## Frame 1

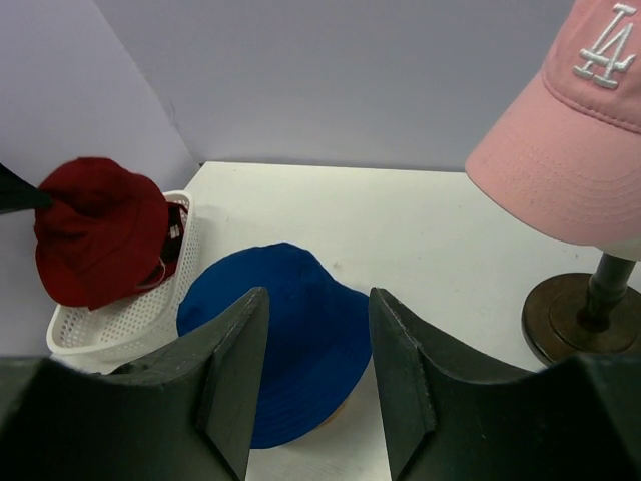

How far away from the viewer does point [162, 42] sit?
It's 31.2 in away.
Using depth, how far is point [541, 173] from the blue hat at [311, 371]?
Approximately 11.4 in.
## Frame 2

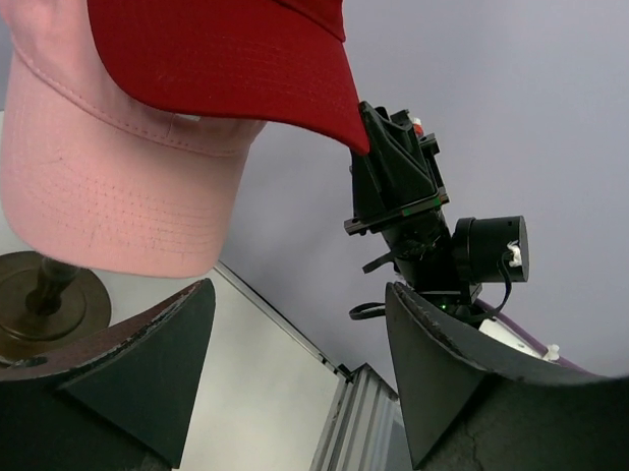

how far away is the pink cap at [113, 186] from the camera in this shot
I'd say 8.4 in.
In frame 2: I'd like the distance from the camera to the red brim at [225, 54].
Its depth is about 7.8 in.
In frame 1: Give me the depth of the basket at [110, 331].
That's 28.8 in.
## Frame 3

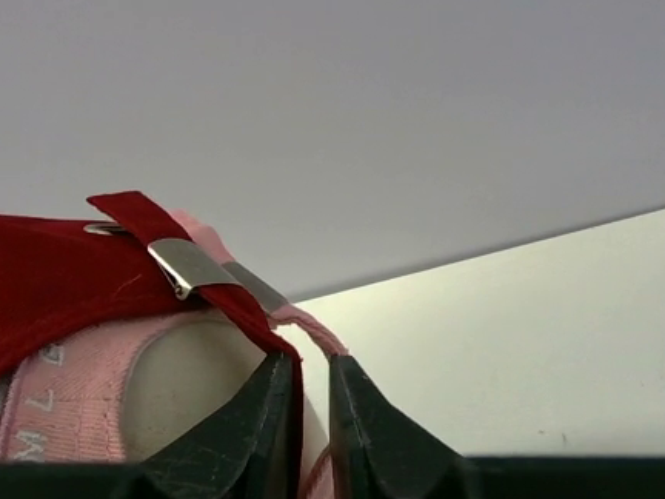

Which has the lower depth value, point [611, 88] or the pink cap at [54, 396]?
The pink cap at [54, 396] is closer to the camera.
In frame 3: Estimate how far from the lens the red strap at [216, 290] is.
5.7 in from the camera.
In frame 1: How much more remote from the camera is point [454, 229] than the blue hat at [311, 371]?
Point [454, 229] is farther by 10.0 in.
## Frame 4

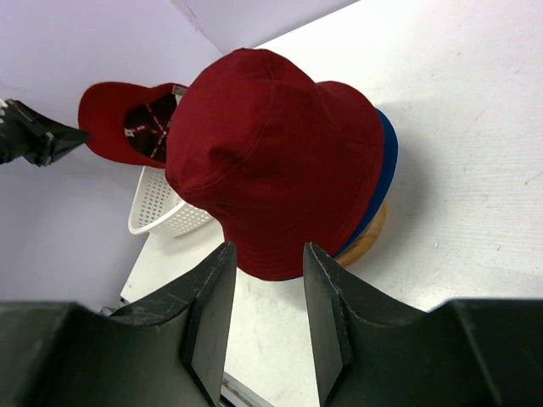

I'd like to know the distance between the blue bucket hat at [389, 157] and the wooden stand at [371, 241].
Close to 4.1 in.
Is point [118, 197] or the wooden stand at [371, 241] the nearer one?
The wooden stand at [371, 241], I think.
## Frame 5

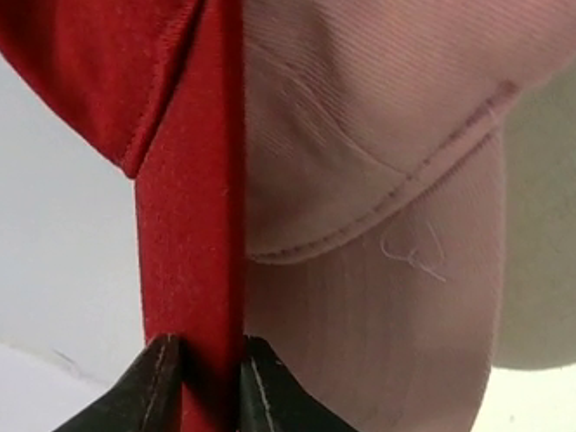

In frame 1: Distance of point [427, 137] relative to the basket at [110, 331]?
I'd say 27.3 in.
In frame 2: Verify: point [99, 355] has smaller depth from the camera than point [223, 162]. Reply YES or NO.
YES
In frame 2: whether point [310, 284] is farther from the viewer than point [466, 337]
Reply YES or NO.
YES
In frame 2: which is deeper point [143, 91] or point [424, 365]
That would be point [143, 91].
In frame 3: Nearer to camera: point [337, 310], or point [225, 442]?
Pretty sure it's point [225, 442].
